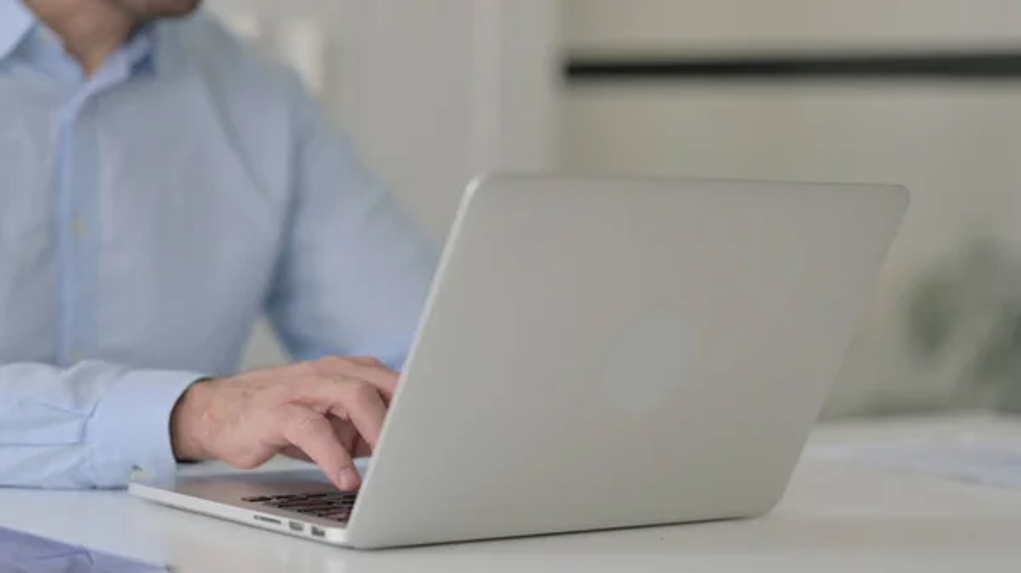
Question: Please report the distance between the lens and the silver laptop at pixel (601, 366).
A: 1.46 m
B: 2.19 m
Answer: A

